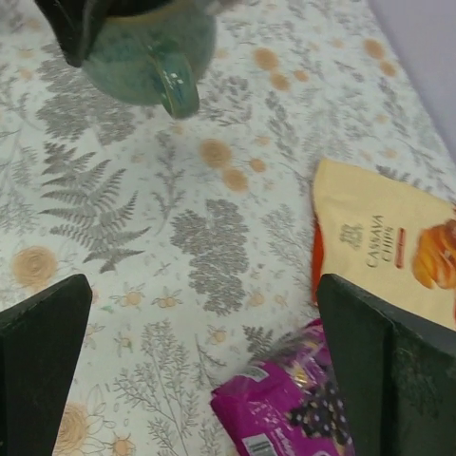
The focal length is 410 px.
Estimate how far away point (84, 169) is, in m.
0.44
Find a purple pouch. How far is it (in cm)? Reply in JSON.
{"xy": [277, 404], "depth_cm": 33.1}
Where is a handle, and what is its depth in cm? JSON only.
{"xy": [177, 89], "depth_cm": 24.8}
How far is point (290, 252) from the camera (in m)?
0.47
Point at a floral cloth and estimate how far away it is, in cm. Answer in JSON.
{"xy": [51, 182], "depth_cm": 42.4}
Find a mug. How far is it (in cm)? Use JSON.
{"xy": [152, 51], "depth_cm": 25.4}
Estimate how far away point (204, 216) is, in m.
0.46
